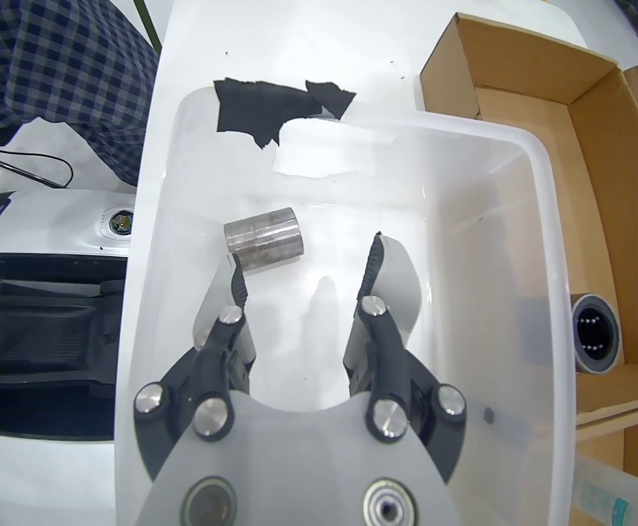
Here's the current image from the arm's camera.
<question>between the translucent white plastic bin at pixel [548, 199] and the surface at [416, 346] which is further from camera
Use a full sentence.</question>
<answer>Checking the translucent white plastic bin at pixel [548, 199] against the surface at [416, 346], the farther from the camera turns out to be the surface at [416, 346].</answer>
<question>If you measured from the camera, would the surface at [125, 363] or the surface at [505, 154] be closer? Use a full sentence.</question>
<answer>Of the surface at [125, 363] and the surface at [505, 154], nearest the camera position is the surface at [505, 154].</answer>
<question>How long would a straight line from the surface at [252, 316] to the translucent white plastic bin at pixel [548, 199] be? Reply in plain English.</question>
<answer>Straight-line distance, the surface at [252, 316] to the translucent white plastic bin at pixel [548, 199]: 19.8 cm.</answer>
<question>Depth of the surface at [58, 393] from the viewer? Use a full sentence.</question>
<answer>In camera coordinates, the surface at [58, 393] has a depth of 45.4 cm.</answer>
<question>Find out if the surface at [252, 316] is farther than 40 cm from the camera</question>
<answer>No.</answer>
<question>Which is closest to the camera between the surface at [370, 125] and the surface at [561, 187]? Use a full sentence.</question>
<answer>Of the surface at [370, 125] and the surface at [561, 187], the shallower in depth is the surface at [370, 125].</answer>
